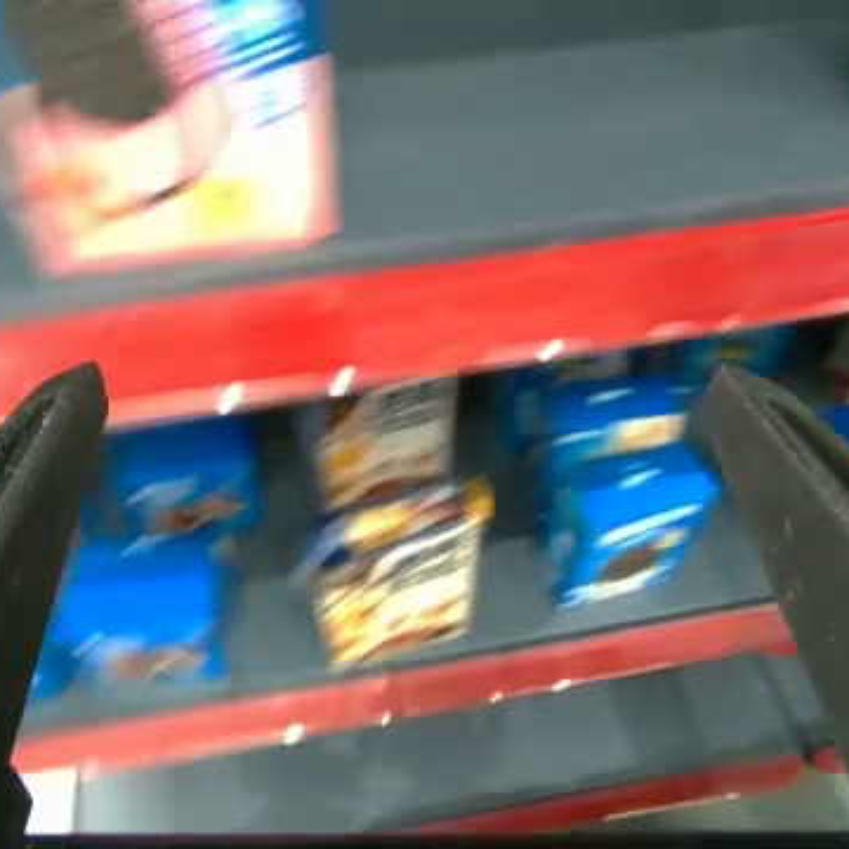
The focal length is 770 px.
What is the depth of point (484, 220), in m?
0.273
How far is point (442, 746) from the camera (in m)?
0.933
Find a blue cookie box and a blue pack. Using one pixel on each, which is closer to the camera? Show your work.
Blue cookie box: at (185, 461), depth ≈ 60.4 cm
Blue pack: at (635, 498), depth ≈ 52.5 cm
Compare the depths: 52.5 < 60.4
Closer to the camera: blue pack
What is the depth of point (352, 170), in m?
0.293
